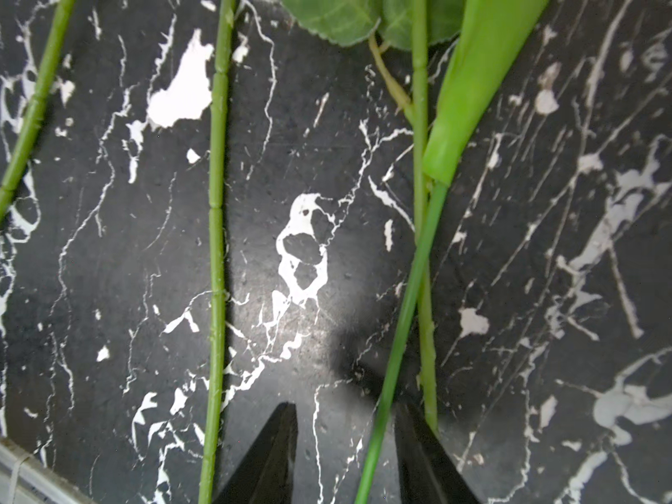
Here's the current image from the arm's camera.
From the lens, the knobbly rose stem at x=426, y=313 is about 4.1 inches away.
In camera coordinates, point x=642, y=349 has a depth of 3.6 inches.
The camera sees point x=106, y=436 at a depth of 6.3 inches.
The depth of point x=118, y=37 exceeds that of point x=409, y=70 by 1.2 inches.
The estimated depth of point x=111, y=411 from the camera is 6.1 inches.
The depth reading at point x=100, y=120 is 5.5 inches.
